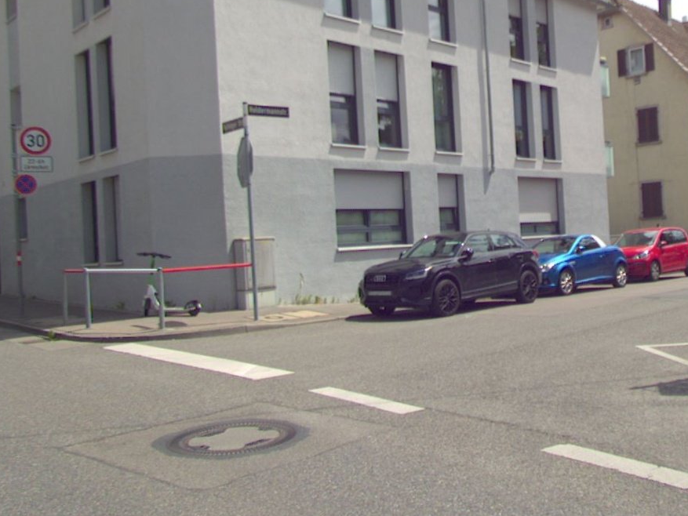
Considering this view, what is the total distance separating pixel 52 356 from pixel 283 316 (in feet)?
14.0

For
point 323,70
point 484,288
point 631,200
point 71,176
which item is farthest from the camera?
point 631,200

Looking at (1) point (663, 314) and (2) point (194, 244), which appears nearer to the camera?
(1) point (663, 314)

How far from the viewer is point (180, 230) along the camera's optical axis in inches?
613

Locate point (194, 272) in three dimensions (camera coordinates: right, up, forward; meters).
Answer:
(-2.77, -0.26, 15.56)

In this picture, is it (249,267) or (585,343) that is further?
(249,267)

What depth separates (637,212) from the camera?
1321 inches

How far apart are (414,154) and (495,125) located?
3.60 meters

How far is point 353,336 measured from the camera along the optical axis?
1197 cm

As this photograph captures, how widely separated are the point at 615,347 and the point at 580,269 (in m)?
8.70

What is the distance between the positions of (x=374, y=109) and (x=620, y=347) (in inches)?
418

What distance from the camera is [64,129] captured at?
19068 millimetres

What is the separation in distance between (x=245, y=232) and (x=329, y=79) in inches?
168

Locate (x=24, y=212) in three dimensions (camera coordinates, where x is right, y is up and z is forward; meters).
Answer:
(-8.43, 1.21, 22.50)

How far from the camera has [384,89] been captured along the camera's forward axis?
1899cm

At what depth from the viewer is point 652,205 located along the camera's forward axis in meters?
32.9

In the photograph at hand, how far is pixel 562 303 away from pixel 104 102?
10557mm

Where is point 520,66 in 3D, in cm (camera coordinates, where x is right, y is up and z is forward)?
(525, 555, 2257)

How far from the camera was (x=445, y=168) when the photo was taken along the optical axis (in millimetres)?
20007

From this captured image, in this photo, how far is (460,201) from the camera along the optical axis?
20.6 m

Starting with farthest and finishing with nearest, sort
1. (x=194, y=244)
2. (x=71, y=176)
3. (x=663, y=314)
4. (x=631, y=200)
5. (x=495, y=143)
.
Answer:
(x=631, y=200) → (x=495, y=143) → (x=71, y=176) → (x=194, y=244) → (x=663, y=314)

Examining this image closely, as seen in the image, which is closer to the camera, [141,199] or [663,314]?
[663,314]

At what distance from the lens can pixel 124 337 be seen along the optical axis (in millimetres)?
12983
